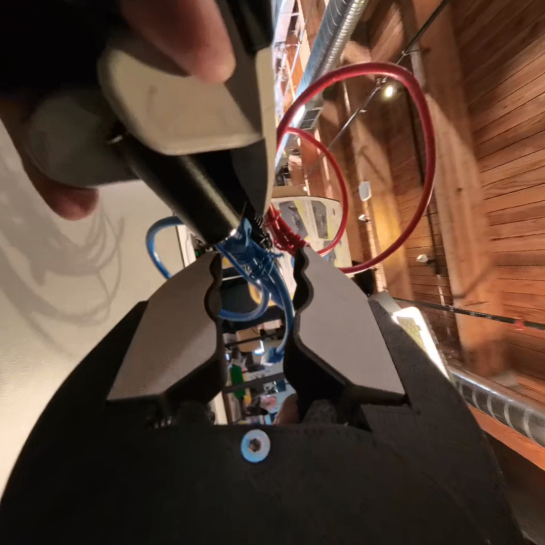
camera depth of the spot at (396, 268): 148.6 in.
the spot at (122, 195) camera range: 11.4 in.
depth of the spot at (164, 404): 2.4 in.
